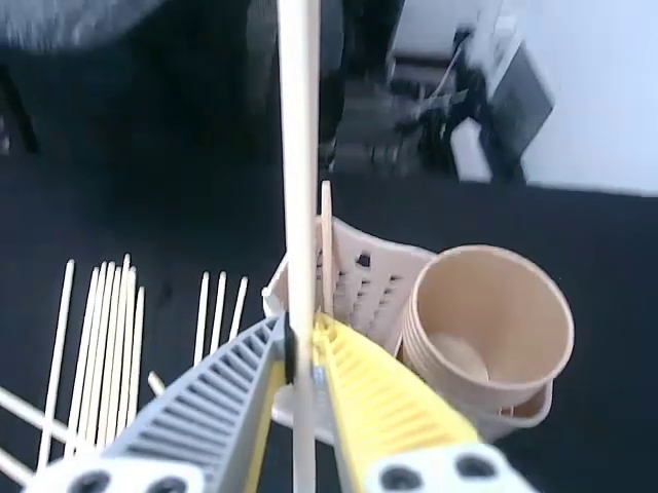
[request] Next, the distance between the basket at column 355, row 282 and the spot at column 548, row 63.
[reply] The straight-line distance between the basket at column 355, row 282 and the spot at column 548, row 63 is 1.069 metres.
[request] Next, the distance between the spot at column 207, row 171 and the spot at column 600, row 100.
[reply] The straight-line distance between the spot at column 207, row 171 and the spot at column 600, row 100 is 0.862 metres.
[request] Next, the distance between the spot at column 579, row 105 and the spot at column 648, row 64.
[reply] The straight-line distance between the spot at column 579, row 105 and the spot at column 648, row 64 is 0.189 metres.
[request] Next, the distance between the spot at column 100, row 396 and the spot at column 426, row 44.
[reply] The straight-line distance between the spot at column 100, row 396 and the spot at column 426, row 44 is 1.540 metres.
